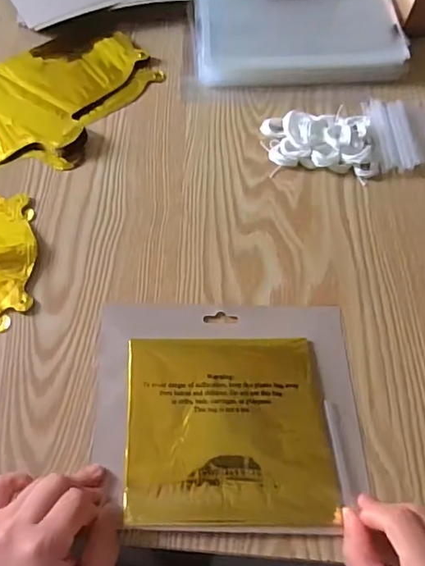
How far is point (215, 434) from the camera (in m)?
0.364
